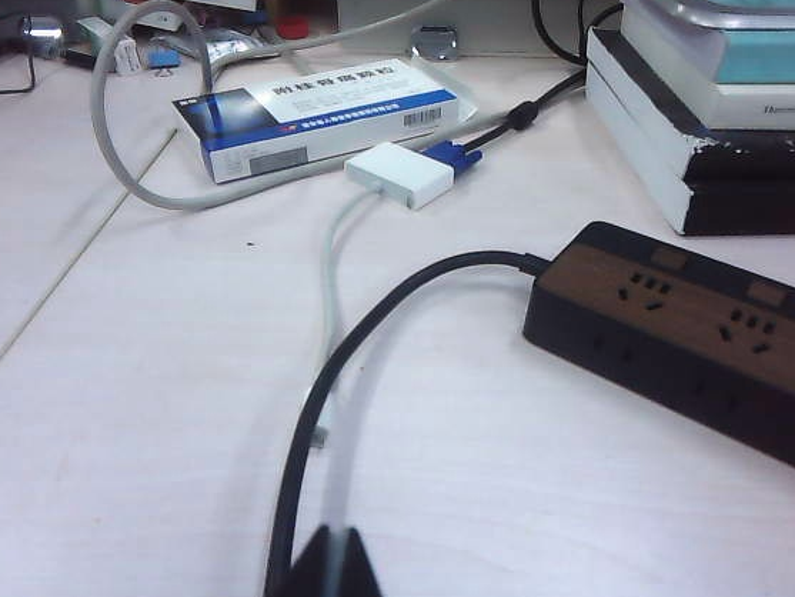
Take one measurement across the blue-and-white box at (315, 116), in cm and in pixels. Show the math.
Real size ≈ 18.6 cm
Opposite edges: (198, 141), (447, 90)
Size in pixels = sqrt((447 - 198)^2 + (141 - 90)^2) = 254 px
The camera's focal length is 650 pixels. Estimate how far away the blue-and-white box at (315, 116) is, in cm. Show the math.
Depth = focal length * real size / size in pixels = 650 * 18.6 / 254 = 47.6 cm
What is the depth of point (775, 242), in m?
0.368
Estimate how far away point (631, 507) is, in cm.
23.4
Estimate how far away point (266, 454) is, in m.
0.252
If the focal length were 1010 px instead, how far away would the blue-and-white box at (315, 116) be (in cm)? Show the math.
Depth = focal length * real size / size in pixels = 1010 * 18.6 / 254 = 74.0 cm
